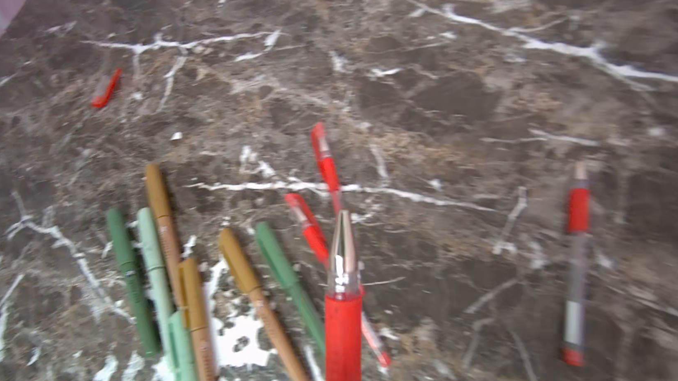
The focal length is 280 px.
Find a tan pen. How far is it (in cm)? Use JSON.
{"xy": [241, 270], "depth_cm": 22.7}
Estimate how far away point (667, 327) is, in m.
0.178
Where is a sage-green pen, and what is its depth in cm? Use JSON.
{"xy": [120, 239], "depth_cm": 25.7}
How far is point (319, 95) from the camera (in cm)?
27.4
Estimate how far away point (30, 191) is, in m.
0.307
